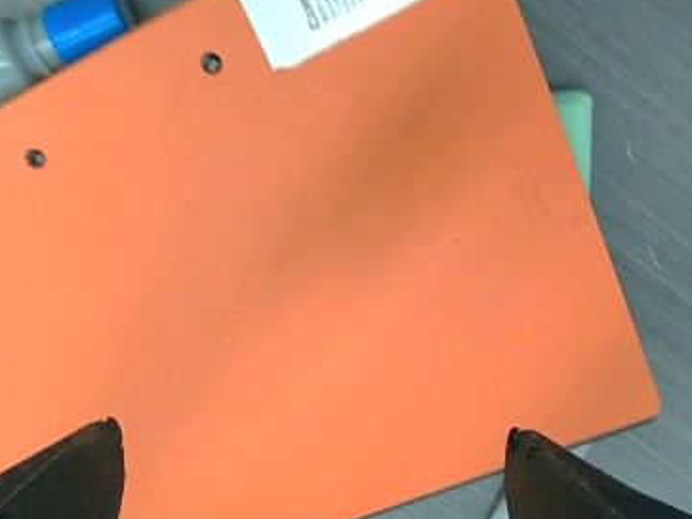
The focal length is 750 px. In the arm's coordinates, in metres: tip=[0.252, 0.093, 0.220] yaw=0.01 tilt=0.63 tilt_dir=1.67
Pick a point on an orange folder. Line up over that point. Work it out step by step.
Orange folder: pixel (328, 271)
Where the gripper would land: (344, 296)
Error right in the image ≈ -0.007 m
Error up in the image ≈ 0.010 m
Image right, in the arm's axes = (cos(yaw), sin(yaw)) = (cos(0.01), sin(0.01)) = (1.000, 0.010)
Image up, in the arm's axes = (-sin(yaw), cos(yaw)) = (-0.010, 1.000)
Move = error right × image right + error up × image up = -0.007 × (1.000, 0.010) + 0.010 × (-0.010, 1.000) = (-0.007, 0.010) m
New position = tip + move = (0.252, 0.093) + (-0.007, 0.010) = (0.245, 0.103) m
Distance to move = √((-0.007)² + 0.010²) = 0.012 m
Already lined up (within 0.02 m)? 0.012 < 0.02, so yes
